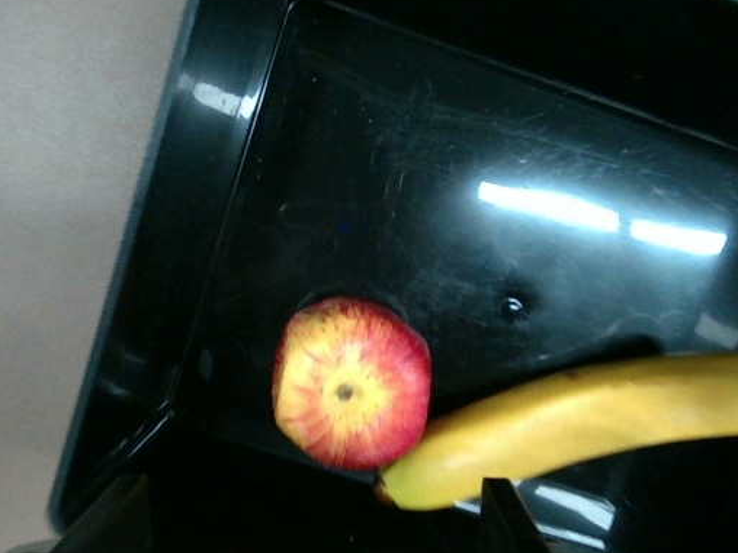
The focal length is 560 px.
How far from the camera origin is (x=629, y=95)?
0.263 meters

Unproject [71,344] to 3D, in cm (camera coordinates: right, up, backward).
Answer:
(-15.1, -3.5, -27.9)

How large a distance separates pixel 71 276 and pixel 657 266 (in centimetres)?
29.3

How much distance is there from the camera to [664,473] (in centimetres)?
29.6

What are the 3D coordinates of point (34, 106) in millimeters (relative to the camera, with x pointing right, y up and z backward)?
(-162, 82, -268)

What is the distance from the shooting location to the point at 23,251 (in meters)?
0.274

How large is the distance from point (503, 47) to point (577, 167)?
0.224ft

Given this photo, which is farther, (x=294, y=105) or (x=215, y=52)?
(x=294, y=105)

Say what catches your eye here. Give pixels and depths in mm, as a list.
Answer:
- box floor (462, 118): 274 mm
- apple (349, 383): 216 mm

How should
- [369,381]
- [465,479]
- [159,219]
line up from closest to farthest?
1. [159,219]
2. [369,381]
3. [465,479]

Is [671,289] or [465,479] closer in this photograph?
[465,479]

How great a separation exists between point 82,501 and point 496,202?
21.9cm

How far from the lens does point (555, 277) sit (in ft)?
0.928

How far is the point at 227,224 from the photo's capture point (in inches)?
10.81

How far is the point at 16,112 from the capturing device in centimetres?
26.7

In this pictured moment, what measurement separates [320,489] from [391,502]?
0.046 m

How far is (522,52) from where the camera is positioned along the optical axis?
25.5cm

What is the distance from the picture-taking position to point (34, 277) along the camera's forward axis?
27.5 centimetres
